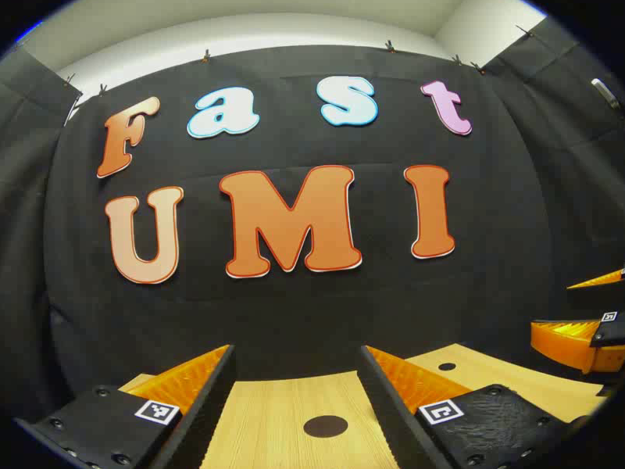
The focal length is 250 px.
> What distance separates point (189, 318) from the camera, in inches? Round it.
Looks like 26 inches.
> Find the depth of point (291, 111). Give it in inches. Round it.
Point (291, 111) sits about 30 inches away.
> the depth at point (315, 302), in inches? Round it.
27 inches, roughly.
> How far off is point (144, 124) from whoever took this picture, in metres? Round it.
Estimated at 0.71 metres.
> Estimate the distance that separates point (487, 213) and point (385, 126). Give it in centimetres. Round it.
Around 51 centimetres.
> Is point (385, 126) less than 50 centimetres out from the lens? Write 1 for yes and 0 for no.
0
